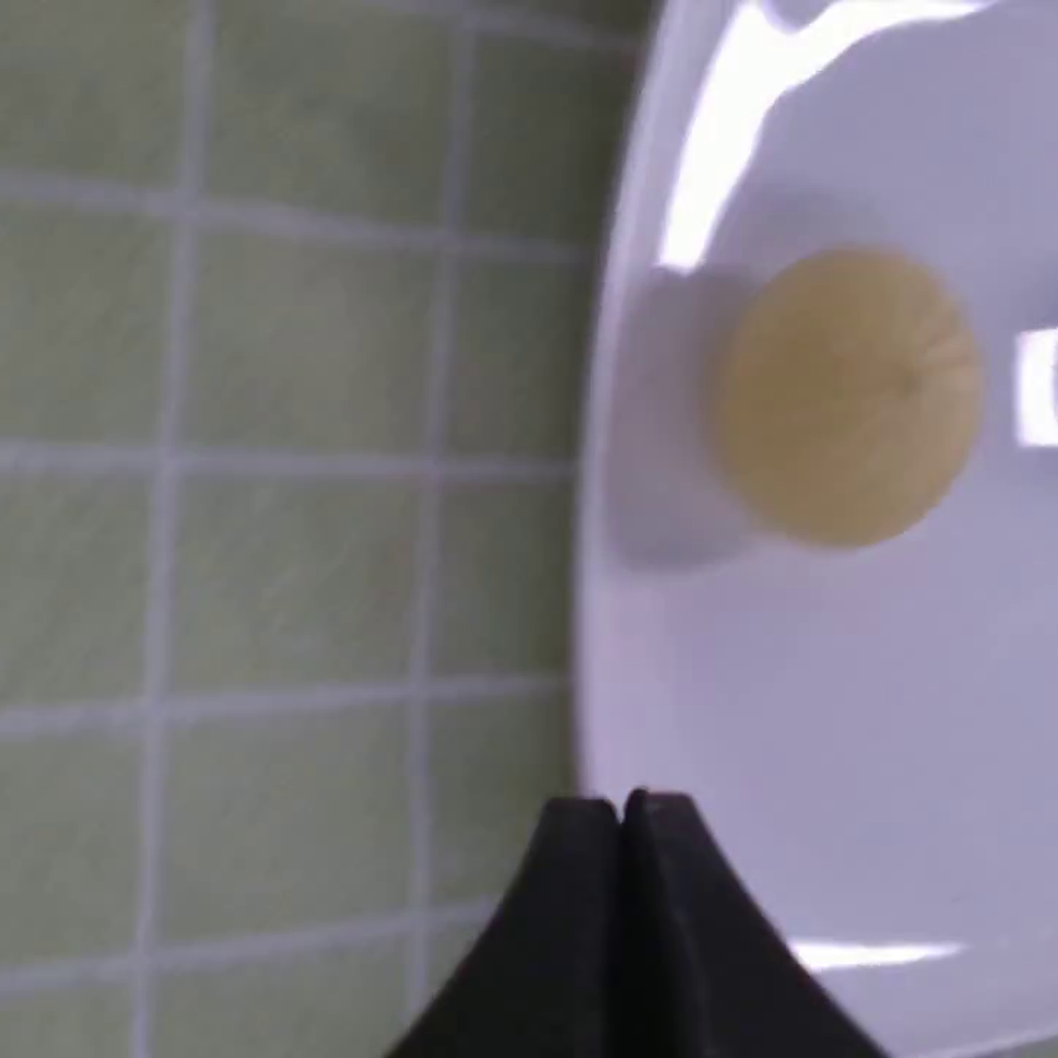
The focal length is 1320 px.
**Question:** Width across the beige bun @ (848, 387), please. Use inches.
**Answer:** Best guess: 1.9 inches.

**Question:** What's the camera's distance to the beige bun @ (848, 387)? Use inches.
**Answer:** Somewhere near 9.5 inches.

